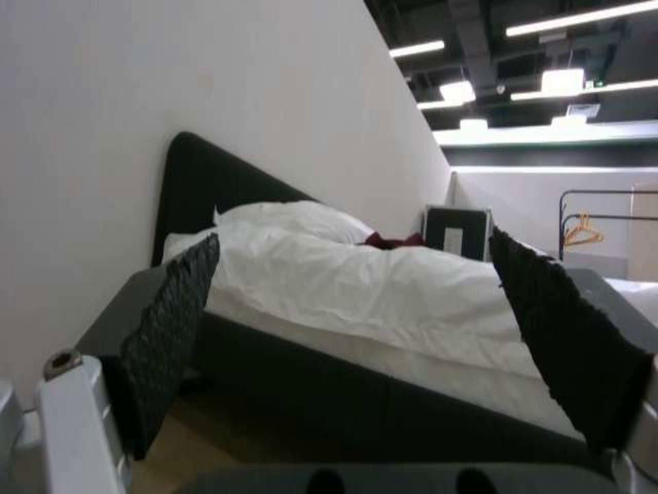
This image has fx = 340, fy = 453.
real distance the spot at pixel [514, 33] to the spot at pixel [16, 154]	524 cm.
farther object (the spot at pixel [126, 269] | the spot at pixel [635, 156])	The spot at pixel [635, 156].
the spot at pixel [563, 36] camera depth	443 cm.
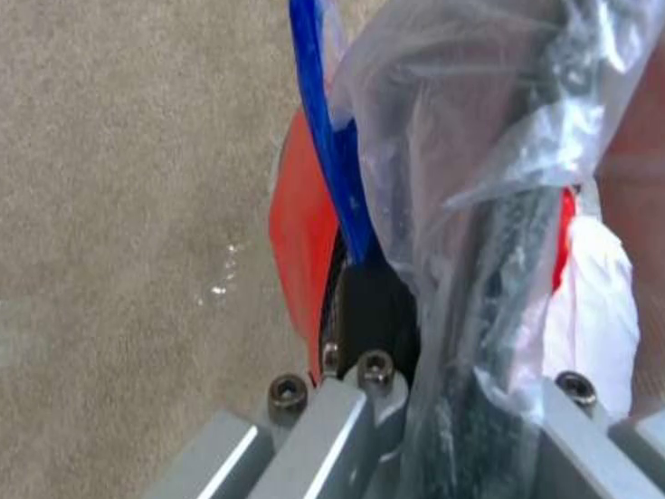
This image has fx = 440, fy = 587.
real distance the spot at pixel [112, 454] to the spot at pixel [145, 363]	6 cm.
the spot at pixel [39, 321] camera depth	40 cm.
